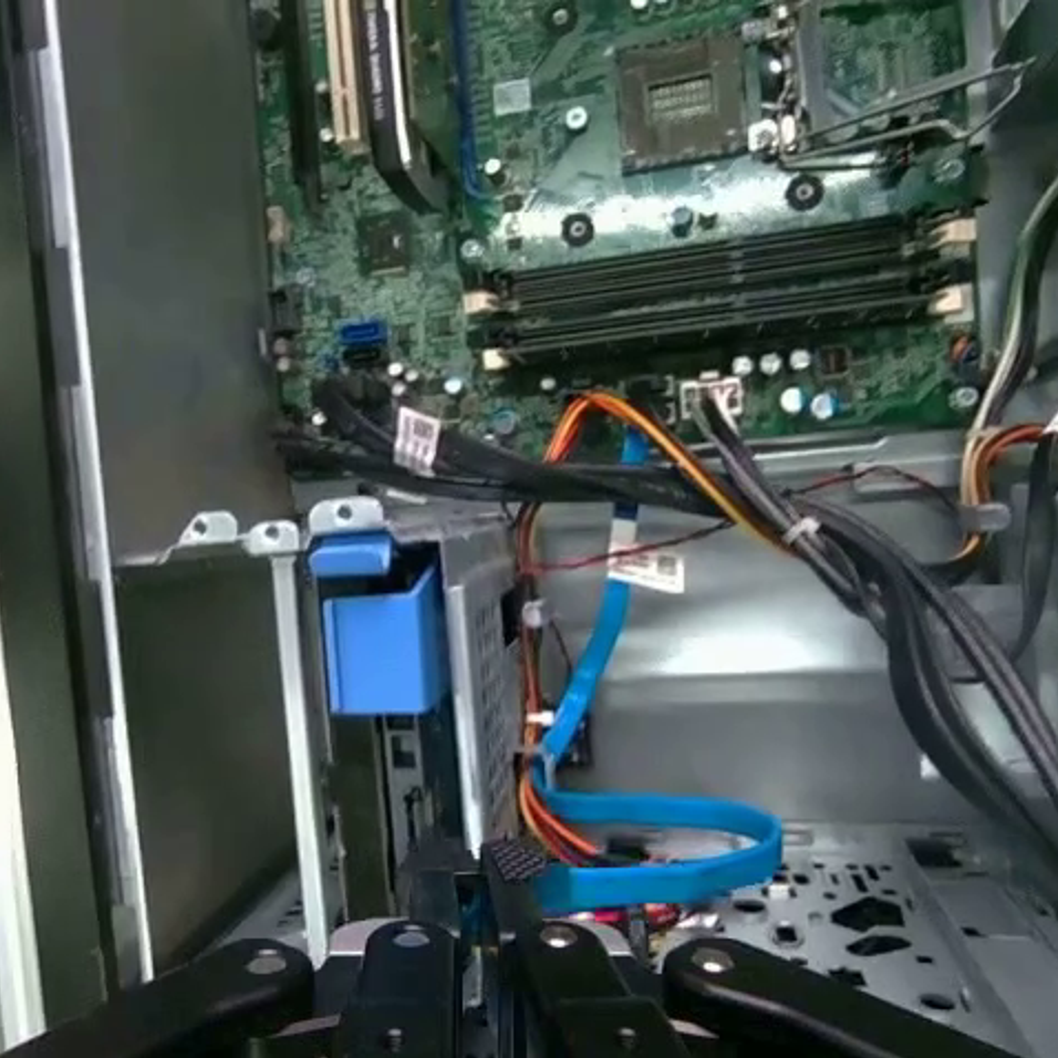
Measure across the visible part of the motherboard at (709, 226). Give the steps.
Actual size ~ 24.2 cm
Endpoints: (266, 226), (974, 226)
Size in pixels = 974 - 266 = 708 px
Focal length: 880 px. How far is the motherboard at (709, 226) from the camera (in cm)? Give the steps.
Depth = focal length * actual size / size in pixels = 880 * 24.2 / 708 = 30.1 cm
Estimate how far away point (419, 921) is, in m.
0.118
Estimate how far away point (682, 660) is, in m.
0.330
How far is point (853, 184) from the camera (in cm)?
28.7
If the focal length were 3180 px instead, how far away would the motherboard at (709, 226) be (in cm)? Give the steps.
Depth = focal length * actual size / size in pixels = 3180 * 24.2 / 708 = 108.7 cm
